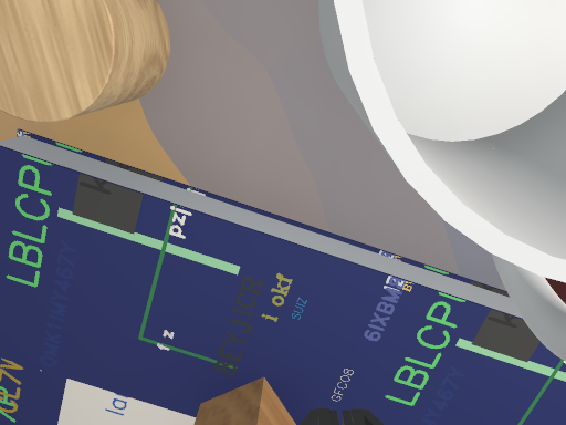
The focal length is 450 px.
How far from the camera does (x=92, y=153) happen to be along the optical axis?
0.512ft

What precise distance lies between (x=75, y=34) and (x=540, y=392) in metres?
0.175

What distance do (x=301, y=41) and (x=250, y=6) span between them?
0.73 inches

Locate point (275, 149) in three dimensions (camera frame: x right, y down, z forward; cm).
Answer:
(-0.2, -2.1, 15.2)

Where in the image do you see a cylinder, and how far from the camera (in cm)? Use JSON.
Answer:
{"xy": [79, 55], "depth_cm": 10.4}

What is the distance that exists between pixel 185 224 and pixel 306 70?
0.201ft

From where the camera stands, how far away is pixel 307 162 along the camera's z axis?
15.3 cm

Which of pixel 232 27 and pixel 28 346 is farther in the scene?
pixel 28 346

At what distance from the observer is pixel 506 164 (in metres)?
0.113

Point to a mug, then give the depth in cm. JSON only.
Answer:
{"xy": [472, 123], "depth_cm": 14.1}

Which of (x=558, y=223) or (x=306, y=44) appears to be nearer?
(x=558, y=223)

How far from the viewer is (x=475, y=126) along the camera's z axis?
14.2 cm

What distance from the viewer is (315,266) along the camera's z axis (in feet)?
0.470

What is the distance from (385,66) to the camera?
0.137m

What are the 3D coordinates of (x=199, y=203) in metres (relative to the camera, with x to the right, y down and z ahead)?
(-0.028, -0.003, 0.150)

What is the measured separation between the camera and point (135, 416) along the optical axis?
16.8cm

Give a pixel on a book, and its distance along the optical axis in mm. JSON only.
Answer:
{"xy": [234, 310], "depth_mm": 150}

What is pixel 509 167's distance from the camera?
110mm

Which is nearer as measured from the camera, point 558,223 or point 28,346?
point 558,223

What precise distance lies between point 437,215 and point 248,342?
3.07 inches
